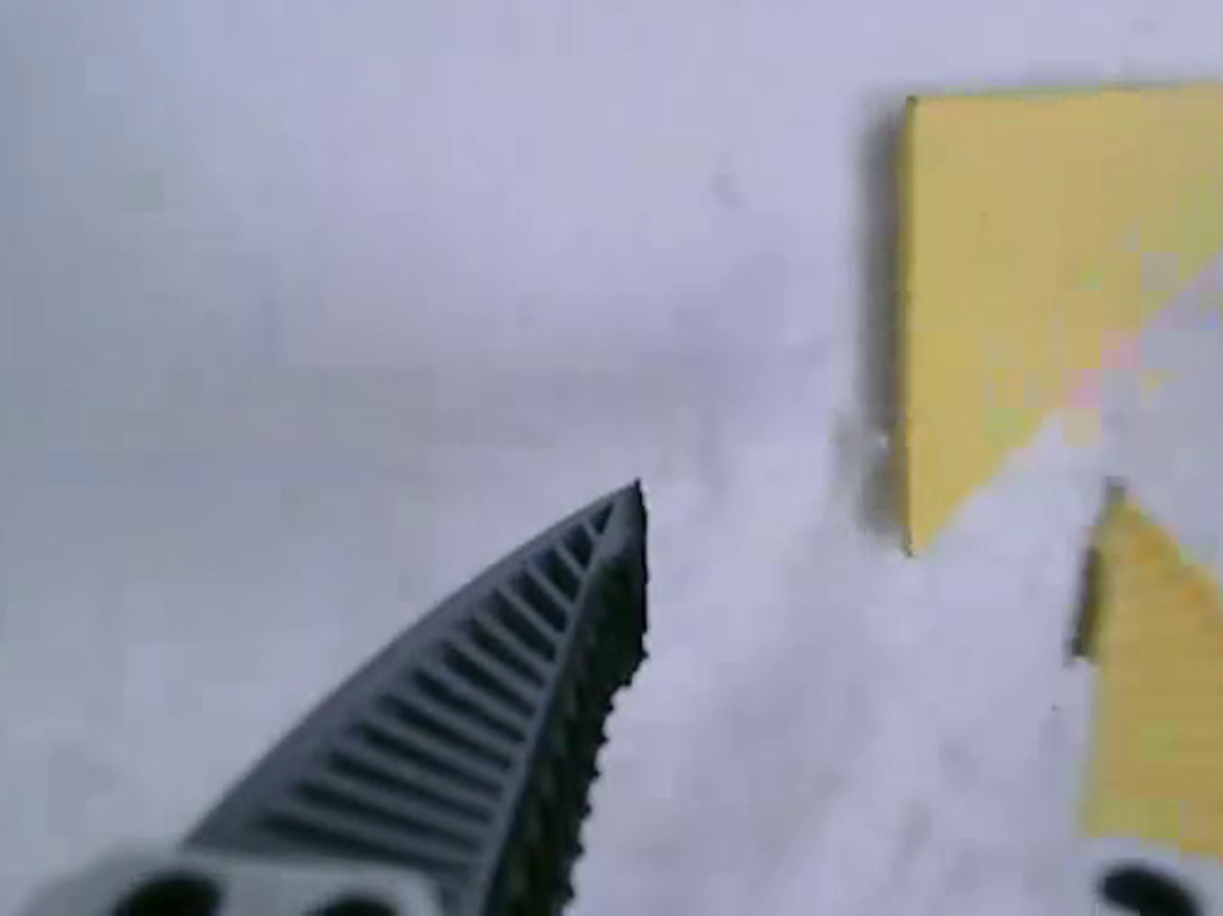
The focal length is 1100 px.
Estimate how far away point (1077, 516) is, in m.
0.17
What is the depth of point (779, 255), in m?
0.17
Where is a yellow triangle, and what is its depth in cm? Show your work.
Location: (1060, 213)
Opposite edges: (923, 99), (1143, 321)
Apparent size = sqrt((1143 - 923)^2 + (321 - 99)^2) = 313 px
Physical size: about 4.6 cm
Depth = focal length * physical size / apparent size = 1100 * 4.6 / 313 = 16.2 cm
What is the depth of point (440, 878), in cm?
7.8
